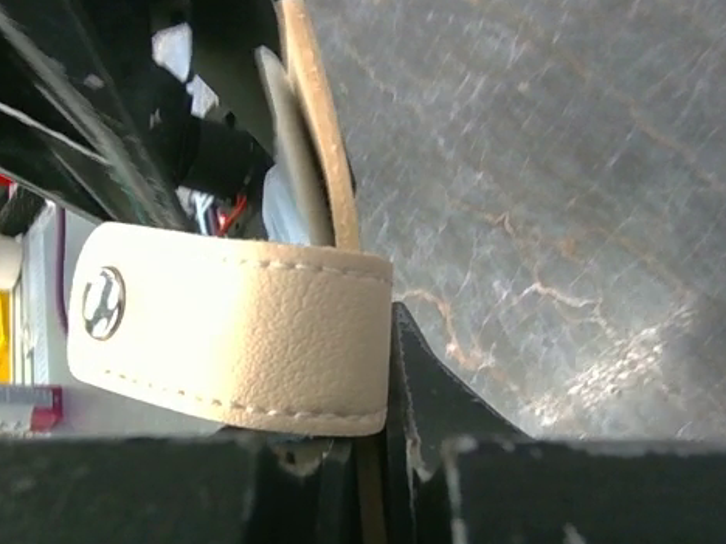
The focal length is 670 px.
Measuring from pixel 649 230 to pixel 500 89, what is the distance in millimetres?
136

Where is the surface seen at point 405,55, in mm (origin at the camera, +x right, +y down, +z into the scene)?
(31, -157, 475)

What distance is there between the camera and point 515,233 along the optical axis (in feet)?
1.244

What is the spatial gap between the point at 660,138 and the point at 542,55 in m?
0.096

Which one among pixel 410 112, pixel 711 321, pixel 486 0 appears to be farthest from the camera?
pixel 410 112

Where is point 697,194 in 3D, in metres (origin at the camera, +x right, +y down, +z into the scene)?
(0.158, -0.037, 0.310)

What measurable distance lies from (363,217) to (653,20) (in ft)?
0.731

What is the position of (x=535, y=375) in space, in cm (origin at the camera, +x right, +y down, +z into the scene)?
(9.2, 5.5, 35.5)

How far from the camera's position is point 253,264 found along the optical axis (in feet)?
0.295

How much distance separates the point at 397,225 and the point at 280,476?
1.354 ft

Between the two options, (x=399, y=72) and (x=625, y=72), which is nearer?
(x=625, y=72)

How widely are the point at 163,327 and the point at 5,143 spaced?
0.111 metres

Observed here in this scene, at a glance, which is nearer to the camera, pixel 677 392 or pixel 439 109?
pixel 677 392

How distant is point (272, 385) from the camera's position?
0.087 meters

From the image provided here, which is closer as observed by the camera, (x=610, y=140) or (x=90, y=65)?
(x=90, y=65)

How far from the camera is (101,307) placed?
0.333ft

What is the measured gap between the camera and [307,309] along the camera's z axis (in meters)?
0.089

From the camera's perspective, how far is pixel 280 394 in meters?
0.087

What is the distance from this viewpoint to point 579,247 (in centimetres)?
35.0

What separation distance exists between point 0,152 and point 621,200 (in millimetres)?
278

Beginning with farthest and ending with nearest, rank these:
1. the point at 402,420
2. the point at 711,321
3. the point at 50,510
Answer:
the point at 711,321
the point at 402,420
the point at 50,510

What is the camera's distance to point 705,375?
0.294 meters

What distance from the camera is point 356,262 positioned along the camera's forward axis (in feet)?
0.306
